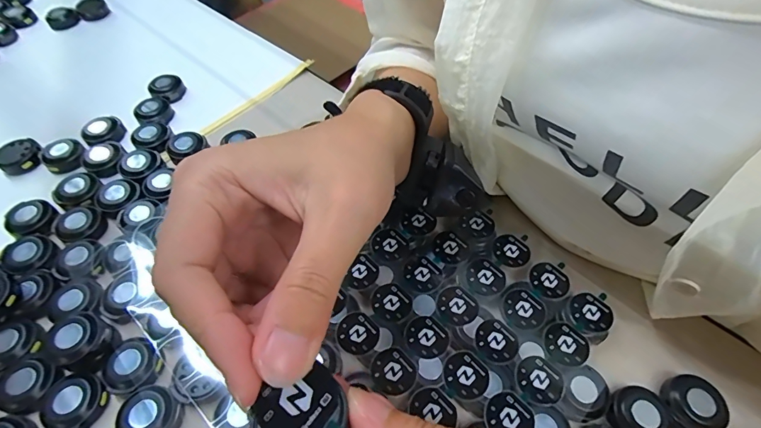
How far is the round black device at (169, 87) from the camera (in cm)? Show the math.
Endpoints: (147, 88), (186, 88)
Real span ≈ 3.5 cm
Span in pixels = 186 - 147 = 39 px
Focal length ≈ 400 px
Distance = focal length · real span / span in pixels = 400 · 3.5 / 39 = 35.9 cm
